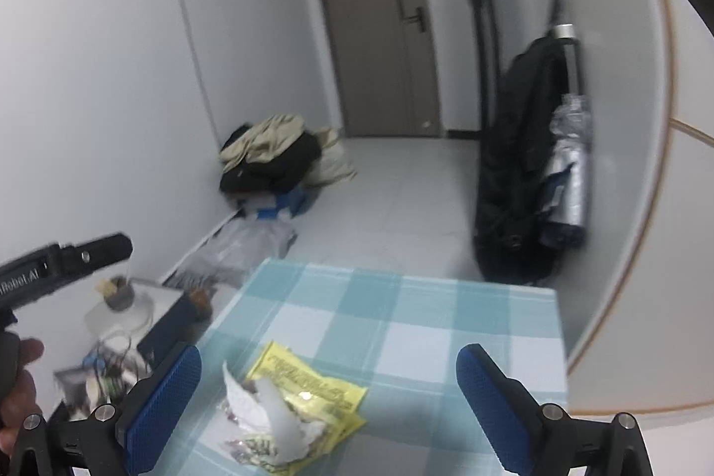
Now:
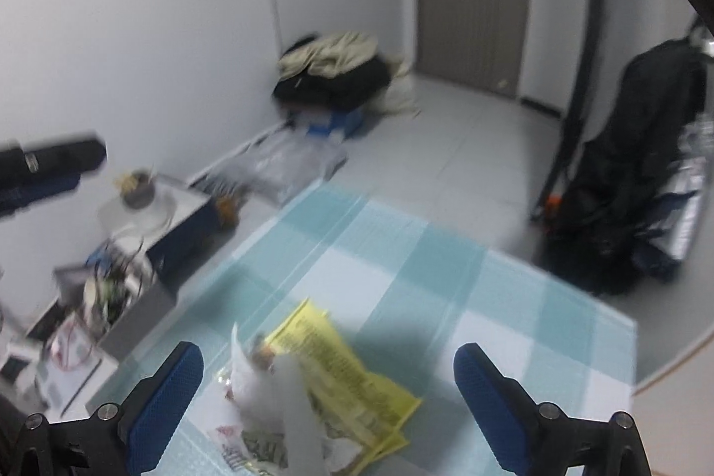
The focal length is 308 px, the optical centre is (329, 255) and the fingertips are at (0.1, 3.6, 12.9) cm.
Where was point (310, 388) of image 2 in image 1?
[284, 397]
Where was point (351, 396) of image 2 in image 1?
[314, 395]
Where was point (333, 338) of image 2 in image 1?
[295, 362]
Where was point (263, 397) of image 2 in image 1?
[253, 409]
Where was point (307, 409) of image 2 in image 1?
[285, 409]
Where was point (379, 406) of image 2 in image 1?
[336, 398]
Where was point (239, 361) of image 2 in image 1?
[231, 385]
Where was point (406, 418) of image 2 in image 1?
[358, 404]
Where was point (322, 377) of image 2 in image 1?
[291, 388]
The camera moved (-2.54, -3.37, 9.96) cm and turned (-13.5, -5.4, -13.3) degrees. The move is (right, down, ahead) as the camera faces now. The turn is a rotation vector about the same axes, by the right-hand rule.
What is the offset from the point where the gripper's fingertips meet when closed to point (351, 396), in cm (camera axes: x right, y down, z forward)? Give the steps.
Same point in image 1: (314, 395)
Lens distortion: small
With the camera's turn undone = (314, 395) rotated by (13.5, 5.4, 13.3) degrees = (322, 311)
Disparity in y = 311 - 396 = -85 px
Pixels from centre = 311 - 255 = 56 px
Depth = (focal length * move down - pixels from centre * move ahead) / disparity = (308 * (-3.37) - 56 * 9.96) / (-85) = (-1037.96 - 557.76) / (-85) = -1595.72 / (-85) = 18.8 cm
Right of the camera ~ 1.4 cm
Down from the camera ~ 9.3 cm
Offset = (right, down, depth) - fingertips = (1.4, 9.3, 18.8) - (0.1, 3.6, 12.9) = (1.3, 5.7, 5.9) cm
Between the fingers? no
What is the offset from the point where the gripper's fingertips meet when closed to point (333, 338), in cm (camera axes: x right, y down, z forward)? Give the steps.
Same point in image 1: (295, 362)
Lens distortion: small
With the camera's turn undone = (295, 362) rotated by (13.5, 5.4, 13.3) degrees = (311, 279)
Disparity in y = 279 - 338 = -59 px
Pixels from centre = 279 - 255 = 24 px
Depth = (focal length * move down - pixels from centre * move ahead) / disparity = (308 * (-3.37) - 24 * 9.96) / (-59) = (-1037.96 - 239.04) / (-59) = -1277 / (-59) = 21.6 cm
Right of the camera ~ 0.2 cm
Down from the camera ~ 6.0 cm
Offset = (right, down, depth) - fingertips = (0.2, 6.0, 21.6) - (0.1, 3.6, 12.9) = (0.1, 2.4, 8.7) cm
Between the fingers? no
